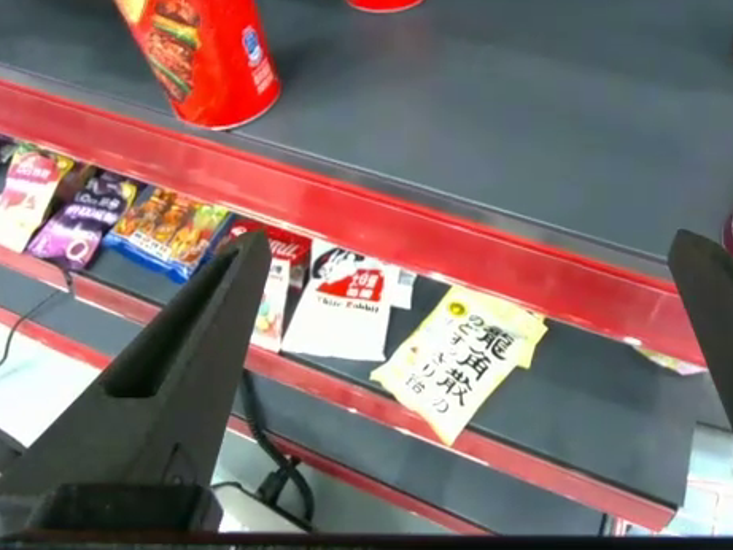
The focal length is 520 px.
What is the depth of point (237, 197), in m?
0.317
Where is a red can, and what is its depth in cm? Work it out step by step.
Pixel: (191, 15)
Endpoints: (148, 60), (258, 23)
Apparent size = √((258 - 148)² + (60 - 23)²) = 116 px
Actual size ≈ 5.9 cm
Depth = focal length · actual size / apparent size = 520 · 5.9 / 116 = 26.4 cm
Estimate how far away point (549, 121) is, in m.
0.302
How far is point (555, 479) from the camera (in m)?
0.608
